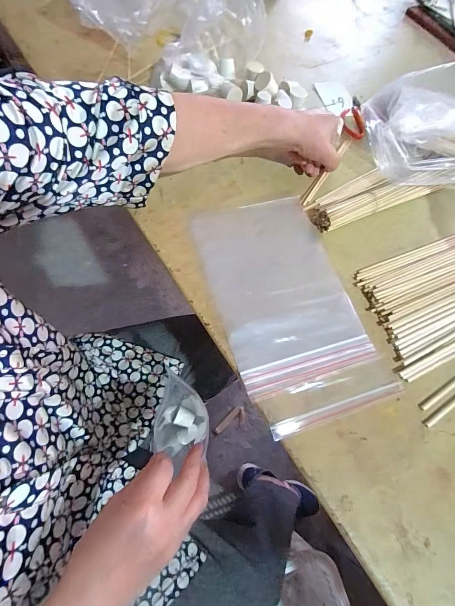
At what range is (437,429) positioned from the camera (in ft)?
1.056

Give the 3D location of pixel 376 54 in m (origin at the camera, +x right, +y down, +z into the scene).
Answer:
(0.313, -0.528, 0.616)

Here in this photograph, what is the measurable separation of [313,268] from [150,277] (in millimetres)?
898

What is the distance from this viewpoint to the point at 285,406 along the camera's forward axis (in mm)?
318

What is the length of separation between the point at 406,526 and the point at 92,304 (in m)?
1.080

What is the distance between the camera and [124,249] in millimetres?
1235

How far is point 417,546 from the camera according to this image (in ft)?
0.909

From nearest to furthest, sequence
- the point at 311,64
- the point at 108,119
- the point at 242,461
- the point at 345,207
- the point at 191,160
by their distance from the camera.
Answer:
the point at 108,119
the point at 191,160
the point at 345,207
the point at 311,64
the point at 242,461

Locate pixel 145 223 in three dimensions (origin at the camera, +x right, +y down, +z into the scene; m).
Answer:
(-0.109, -0.107, 0.390)

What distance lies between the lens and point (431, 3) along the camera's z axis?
0.661m

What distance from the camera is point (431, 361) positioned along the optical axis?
34.6 centimetres

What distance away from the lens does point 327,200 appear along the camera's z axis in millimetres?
434

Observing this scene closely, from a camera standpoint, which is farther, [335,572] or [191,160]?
[335,572]

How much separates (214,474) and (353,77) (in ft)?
3.533

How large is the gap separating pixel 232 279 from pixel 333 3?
787mm

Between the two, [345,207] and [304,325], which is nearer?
[304,325]

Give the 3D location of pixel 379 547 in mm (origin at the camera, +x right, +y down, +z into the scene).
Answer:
(139, 222, 276)

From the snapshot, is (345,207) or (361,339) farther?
(345,207)

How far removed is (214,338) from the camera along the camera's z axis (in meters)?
0.342

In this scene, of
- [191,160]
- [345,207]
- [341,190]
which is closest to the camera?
[191,160]

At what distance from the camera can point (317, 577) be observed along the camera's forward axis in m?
0.661

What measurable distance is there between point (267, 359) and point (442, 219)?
1.128 ft

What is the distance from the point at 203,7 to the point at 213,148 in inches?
10.69
